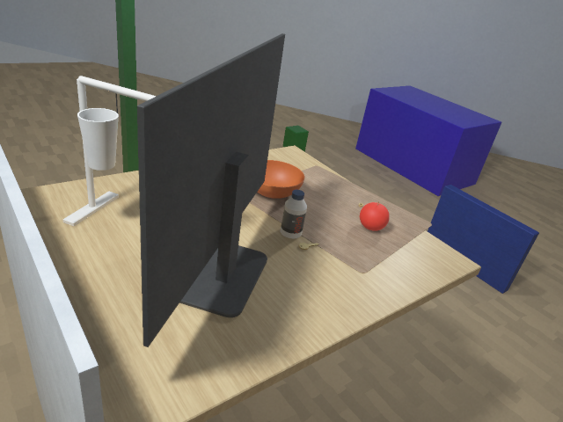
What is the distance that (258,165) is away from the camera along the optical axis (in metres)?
1.026

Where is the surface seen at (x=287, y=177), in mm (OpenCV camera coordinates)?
(17, -102, 1326)

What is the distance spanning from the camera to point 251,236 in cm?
108.1

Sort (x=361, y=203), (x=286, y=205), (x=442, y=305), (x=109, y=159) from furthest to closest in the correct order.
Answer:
(x=442, y=305)
(x=361, y=203)
(x=286, y=205)
(x=109, y=159)

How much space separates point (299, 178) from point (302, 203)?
0.812 feet

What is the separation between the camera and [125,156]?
7.526ft

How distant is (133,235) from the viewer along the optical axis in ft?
3.332

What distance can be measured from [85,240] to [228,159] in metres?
0.419

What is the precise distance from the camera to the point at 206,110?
624 millimetres

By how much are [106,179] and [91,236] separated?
271mm

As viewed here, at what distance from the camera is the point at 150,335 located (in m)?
0.641

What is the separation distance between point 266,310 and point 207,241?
0.637 ft

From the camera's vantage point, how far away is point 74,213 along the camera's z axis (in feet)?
3.395

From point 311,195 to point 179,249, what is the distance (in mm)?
690

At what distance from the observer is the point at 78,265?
2.964 feet

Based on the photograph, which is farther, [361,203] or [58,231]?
[361,203]

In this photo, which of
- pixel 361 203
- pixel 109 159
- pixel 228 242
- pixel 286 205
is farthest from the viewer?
pixel 361 203

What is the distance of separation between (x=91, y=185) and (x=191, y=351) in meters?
0.505

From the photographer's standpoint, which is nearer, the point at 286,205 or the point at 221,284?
the point at 221,284

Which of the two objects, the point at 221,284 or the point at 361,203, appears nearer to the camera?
the point at 221,284

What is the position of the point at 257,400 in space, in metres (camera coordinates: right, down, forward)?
(-0.089, 0.695, 1.607)

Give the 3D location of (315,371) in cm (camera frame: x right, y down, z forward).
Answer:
(13.6, 64.3, 175.6)

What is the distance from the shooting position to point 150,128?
1.580ft
